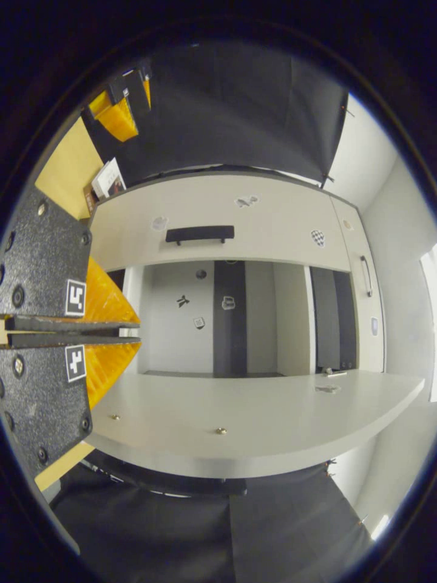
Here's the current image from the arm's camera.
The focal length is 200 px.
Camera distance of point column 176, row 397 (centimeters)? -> Around 20 cm.
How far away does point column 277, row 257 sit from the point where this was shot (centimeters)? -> Around 39 cm.
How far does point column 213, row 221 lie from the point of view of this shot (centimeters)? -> Around 41 cm.
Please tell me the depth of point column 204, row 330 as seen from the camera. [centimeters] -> Around 60 cm.
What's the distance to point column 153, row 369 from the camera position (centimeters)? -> Around 56 cm.
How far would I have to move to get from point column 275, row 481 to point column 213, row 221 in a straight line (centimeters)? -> Around 124 cm.
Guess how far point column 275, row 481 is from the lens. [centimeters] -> Around 62 cm.
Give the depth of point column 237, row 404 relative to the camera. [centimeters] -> Around 17 cm.
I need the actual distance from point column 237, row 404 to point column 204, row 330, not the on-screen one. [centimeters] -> Around 43 cm.
